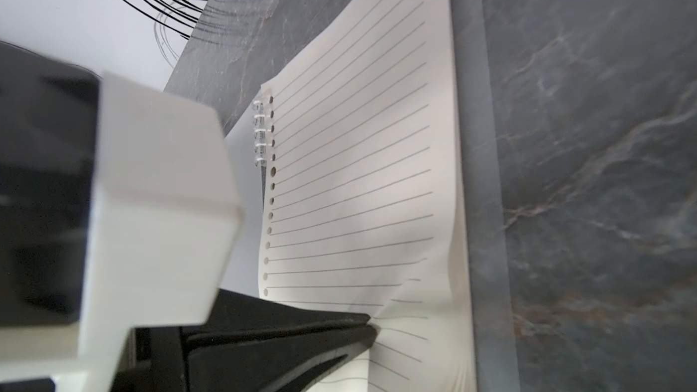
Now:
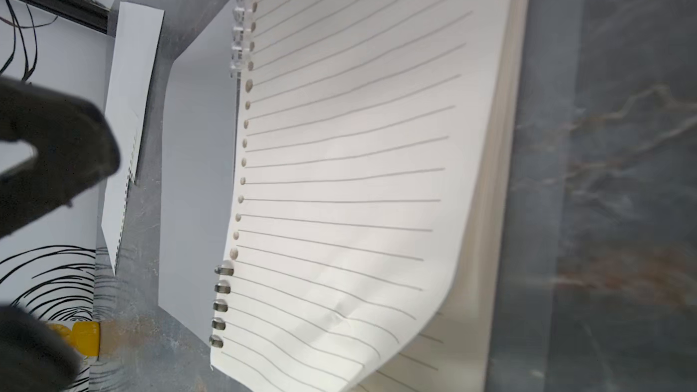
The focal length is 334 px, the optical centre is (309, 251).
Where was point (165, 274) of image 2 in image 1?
hidden
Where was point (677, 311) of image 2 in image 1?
[518, 339]
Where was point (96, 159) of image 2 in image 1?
moved
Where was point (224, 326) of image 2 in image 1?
hidden
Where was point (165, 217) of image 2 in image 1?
hidden
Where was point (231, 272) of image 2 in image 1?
hidden
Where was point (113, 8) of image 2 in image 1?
hidden
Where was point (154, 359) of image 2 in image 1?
out of view
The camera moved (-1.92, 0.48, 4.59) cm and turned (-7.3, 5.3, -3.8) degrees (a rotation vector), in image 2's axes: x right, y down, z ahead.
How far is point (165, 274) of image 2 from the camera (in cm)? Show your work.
Match in image 1: hidden, so can't triangulate
Depth by eye ≈ 29.8 cm
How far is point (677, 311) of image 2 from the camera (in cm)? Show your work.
Match in image 1: (518, 339)
Lens distortion: small
With the camera's turn undone = (518, 339) rotated by (7.3, -5.3, 3.8) degrees = (468, 303)
Shift in x = 468 - 677 = -209 px
Pixels from centre = 468 - 309 = 159 px
Depth = (focal length × move right - pixels from centre × move ahead) / shift = (334 × (-1.92) - 159 × 4.59) / (-209) = (-641.28 - 729.81) / (-209) = -1371.09 / (-209) = 6.6 cm
